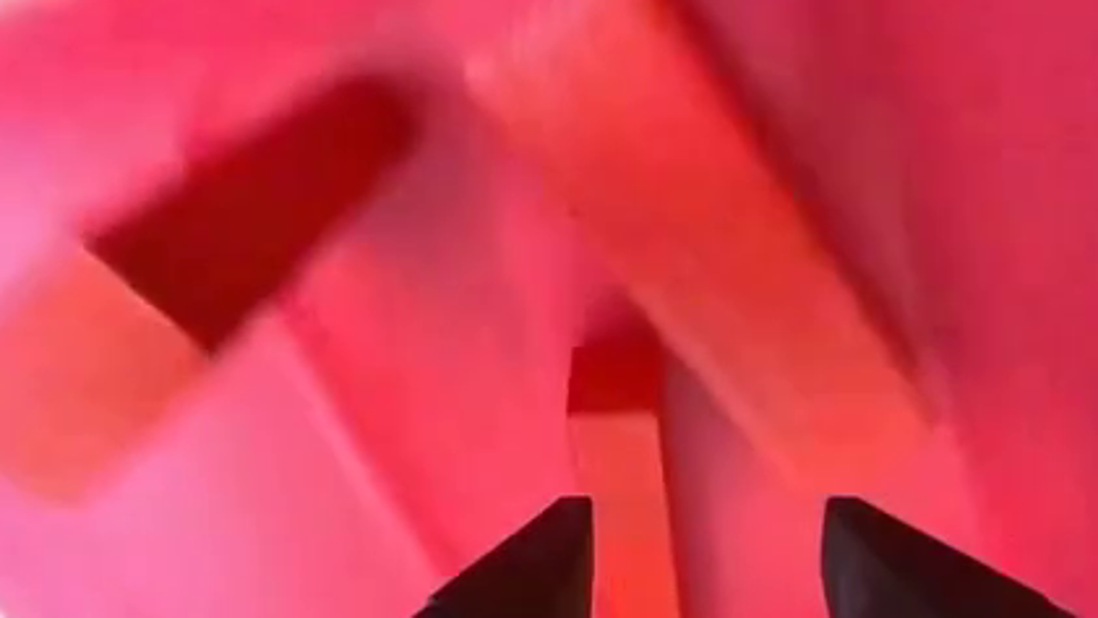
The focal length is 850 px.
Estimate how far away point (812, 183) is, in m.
0.135
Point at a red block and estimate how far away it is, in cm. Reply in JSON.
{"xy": [606, 100], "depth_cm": 11.4}
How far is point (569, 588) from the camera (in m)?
0.084
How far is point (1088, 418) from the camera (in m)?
0.158
